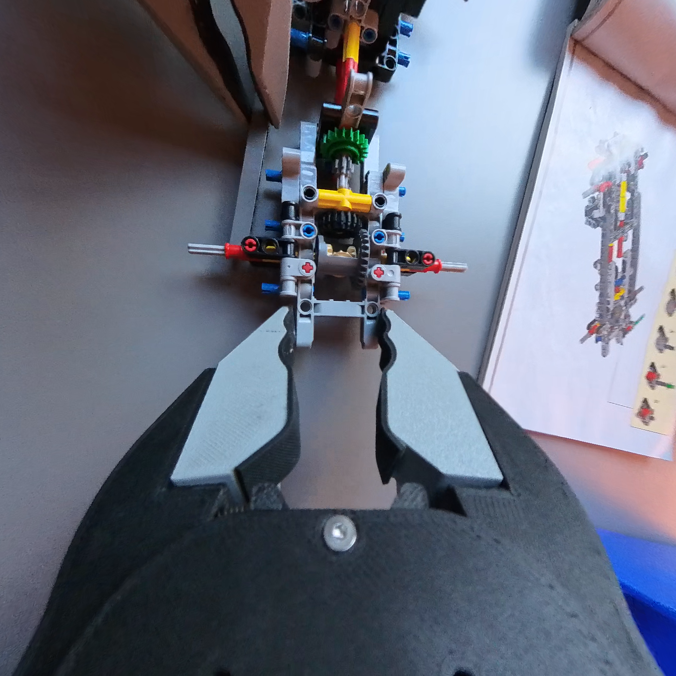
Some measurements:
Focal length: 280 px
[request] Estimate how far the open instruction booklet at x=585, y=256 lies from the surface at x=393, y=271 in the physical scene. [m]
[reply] 0.168
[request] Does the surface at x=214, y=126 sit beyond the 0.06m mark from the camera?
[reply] yes
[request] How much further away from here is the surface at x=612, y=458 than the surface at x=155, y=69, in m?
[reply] 0.094
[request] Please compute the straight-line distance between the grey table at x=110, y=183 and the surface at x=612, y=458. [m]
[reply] 0.375
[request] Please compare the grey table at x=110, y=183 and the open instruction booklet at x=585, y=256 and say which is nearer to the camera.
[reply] grey table
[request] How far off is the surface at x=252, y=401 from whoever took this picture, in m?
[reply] 0.081
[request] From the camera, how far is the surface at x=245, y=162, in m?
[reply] 0.138
